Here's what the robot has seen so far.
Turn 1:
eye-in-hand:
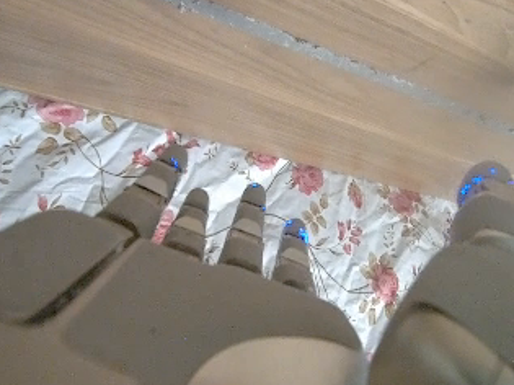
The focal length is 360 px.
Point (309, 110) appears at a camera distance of 42.2 centimeters.
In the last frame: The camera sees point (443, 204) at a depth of 73.0 centimeters.
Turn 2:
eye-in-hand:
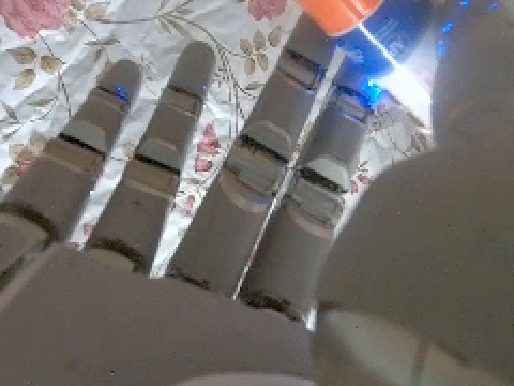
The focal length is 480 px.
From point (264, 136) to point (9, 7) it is 42.1 centimeters.
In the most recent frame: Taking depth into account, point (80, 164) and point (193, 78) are 4.7 centimeters apart.
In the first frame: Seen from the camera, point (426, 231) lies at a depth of 67.5 centimeters.
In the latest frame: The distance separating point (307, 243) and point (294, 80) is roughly 4.3 centimeters.
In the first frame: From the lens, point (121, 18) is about 29.8 centimeters away.
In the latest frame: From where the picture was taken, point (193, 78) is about 14.6 centimeters away.
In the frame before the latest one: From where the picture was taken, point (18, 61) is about 37.4 centimeters away.
